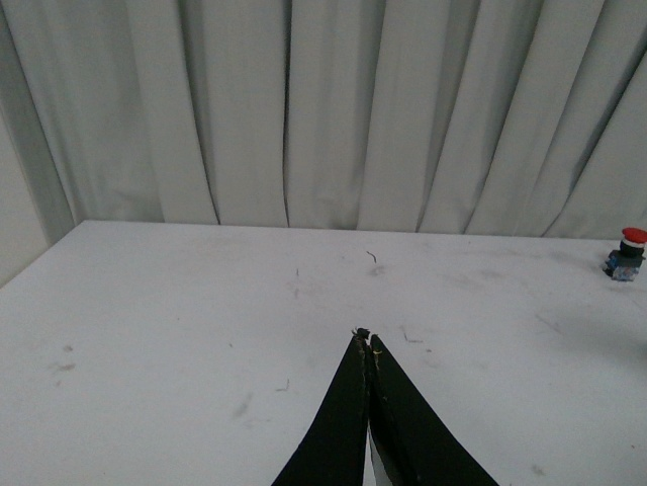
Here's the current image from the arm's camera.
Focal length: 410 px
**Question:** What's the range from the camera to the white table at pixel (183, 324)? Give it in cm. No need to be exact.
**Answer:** about 49 cm

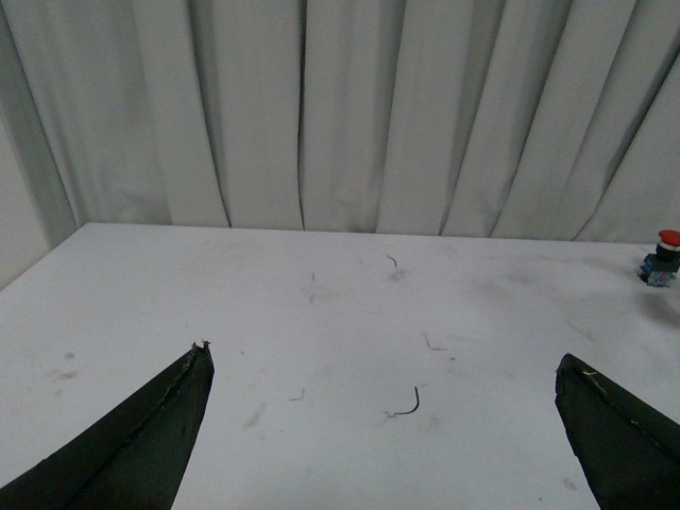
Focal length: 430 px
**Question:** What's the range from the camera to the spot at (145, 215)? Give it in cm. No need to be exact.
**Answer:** about 70 cm

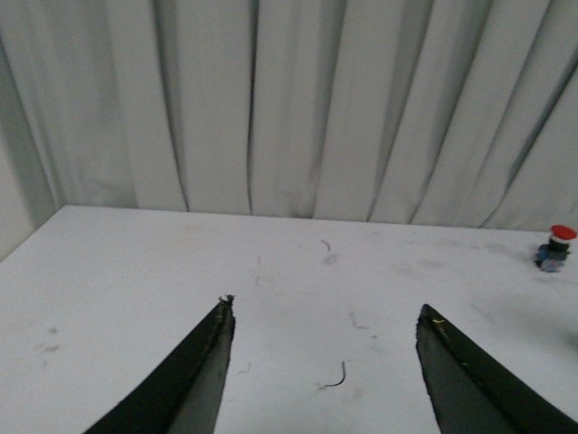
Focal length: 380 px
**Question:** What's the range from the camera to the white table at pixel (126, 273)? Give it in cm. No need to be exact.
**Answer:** about 57 cm

